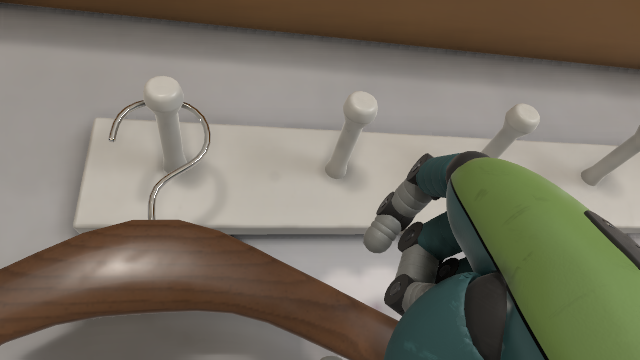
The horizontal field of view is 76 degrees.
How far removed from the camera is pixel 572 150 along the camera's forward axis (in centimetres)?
40.0

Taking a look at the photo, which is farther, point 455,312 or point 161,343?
point 161,343

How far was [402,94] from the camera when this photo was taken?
41.0 cm

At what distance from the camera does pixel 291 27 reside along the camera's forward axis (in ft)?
1.328

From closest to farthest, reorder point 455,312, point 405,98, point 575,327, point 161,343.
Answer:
point 575,327
point 455,312
point 161,343
point 405,98

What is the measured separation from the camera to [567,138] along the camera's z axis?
0.431 meters

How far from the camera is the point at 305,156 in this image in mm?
334

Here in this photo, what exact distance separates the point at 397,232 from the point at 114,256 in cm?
14.4

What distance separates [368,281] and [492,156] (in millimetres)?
141

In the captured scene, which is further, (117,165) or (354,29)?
(354,29)

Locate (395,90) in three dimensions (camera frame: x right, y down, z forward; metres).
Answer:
(0.076, -0.090, 0.411)

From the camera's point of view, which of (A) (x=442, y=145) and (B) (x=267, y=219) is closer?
(B) (x=267, y=219)

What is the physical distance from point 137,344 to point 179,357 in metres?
0.028

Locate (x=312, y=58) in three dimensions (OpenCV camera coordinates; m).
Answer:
(-0.007, -0.121, 0.406)

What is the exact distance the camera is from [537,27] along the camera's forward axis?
42.9cm

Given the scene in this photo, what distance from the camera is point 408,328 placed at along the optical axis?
0.101m

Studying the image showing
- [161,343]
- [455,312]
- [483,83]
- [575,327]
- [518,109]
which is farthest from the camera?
[483,83]

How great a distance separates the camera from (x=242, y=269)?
223 mm

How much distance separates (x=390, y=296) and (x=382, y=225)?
0.130 feet

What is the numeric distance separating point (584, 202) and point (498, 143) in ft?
0.420

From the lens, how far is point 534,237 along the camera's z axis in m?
0.090

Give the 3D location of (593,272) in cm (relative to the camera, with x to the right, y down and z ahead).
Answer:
(5.2, 1.8, 7.8)

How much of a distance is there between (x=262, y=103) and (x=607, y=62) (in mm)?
420
